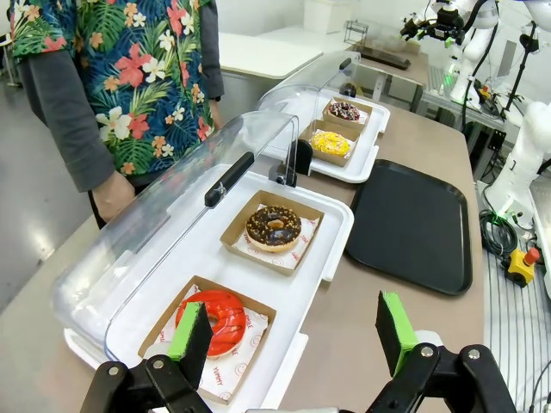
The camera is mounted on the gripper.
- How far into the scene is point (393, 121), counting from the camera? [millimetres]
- About 937 millimetres.
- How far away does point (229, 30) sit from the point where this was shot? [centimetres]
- About 191.5 centimetres.
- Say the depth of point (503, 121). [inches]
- About 53.9 inches.
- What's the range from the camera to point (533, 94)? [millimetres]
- About 2009 millimetres.
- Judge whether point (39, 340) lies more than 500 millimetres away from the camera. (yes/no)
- Yes.
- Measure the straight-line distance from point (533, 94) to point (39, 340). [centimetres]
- About 399.5 centimetres.
